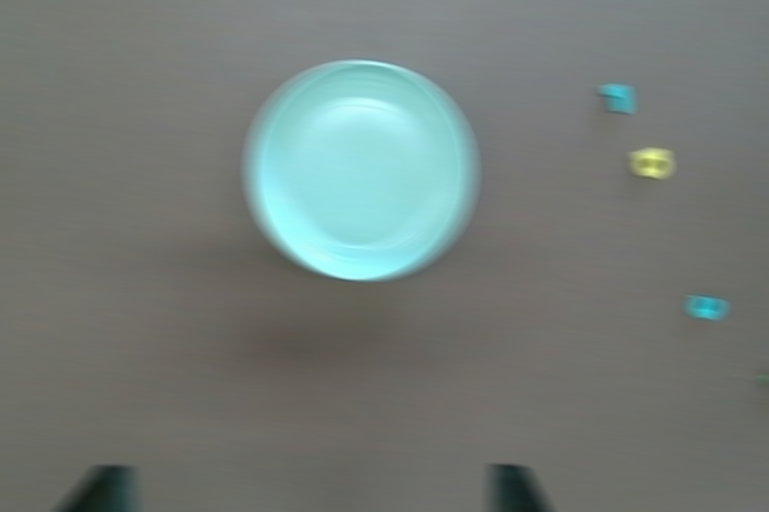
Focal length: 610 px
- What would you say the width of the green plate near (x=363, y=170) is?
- Something like 7.8 inches.
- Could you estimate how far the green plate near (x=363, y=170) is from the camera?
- 22.4 inches from the camera.
